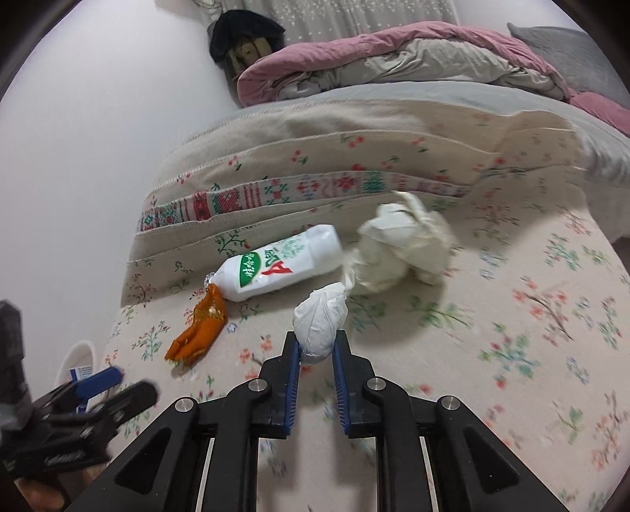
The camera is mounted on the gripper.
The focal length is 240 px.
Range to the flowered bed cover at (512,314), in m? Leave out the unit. 0.122
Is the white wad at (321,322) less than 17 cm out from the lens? Yes.
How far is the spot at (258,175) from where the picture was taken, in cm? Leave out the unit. 17.9
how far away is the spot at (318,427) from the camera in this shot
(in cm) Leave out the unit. 11.6
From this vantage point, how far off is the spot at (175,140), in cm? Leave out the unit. 102.1
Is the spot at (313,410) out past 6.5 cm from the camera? Yes.
